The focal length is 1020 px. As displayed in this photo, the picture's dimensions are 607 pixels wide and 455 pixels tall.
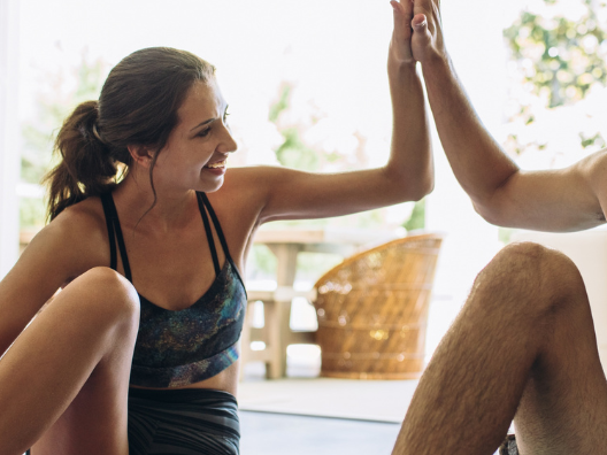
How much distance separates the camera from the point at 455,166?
1.72 m

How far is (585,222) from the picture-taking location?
1.61 meters

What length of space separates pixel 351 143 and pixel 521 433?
18.1 ft

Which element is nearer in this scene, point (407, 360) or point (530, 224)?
point (530, 224)

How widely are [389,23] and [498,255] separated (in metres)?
4.95

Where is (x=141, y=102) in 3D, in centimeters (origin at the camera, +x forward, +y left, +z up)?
(165, 25, 20)

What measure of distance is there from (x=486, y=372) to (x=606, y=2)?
4543mm

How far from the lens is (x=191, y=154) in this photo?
1647 mm

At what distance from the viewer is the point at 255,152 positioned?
6538 millimetres

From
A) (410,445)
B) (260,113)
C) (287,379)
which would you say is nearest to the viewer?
(410,445)

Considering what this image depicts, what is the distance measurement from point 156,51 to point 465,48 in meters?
4.07

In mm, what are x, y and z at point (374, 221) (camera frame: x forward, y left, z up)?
(7015, -488, 43)

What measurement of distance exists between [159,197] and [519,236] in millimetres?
2394

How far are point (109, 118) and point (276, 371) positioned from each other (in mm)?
3521

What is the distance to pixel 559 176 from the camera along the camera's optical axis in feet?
5.23

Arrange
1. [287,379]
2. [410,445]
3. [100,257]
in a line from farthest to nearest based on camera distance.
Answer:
[287,379] > [100,257] > [410,445]

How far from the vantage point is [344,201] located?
178 cm

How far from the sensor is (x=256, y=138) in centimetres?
657

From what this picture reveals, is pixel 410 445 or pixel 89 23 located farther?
pixel 89 23

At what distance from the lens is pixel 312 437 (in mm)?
3274

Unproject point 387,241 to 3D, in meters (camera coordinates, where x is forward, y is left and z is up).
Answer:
(4.97, -0.41, -0.07)

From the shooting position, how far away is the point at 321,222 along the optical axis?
5616 millimetres

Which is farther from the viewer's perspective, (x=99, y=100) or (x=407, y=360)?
(x=407, y=360)
